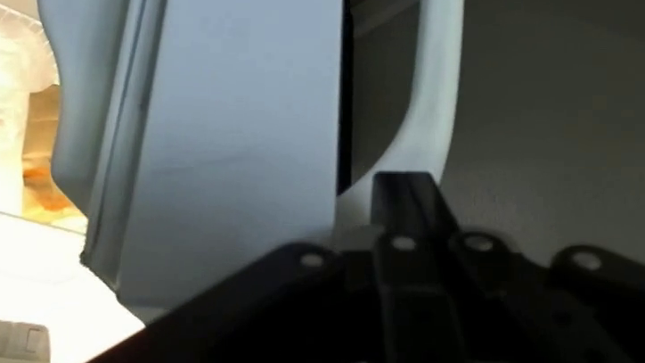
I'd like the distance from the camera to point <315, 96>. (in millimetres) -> 169 mm.
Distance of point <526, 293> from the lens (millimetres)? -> Roughly 107 mm.
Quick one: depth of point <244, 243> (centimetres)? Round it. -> Roughly 16 cm from the viewpoint.
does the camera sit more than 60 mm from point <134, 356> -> yes
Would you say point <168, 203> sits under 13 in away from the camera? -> yes
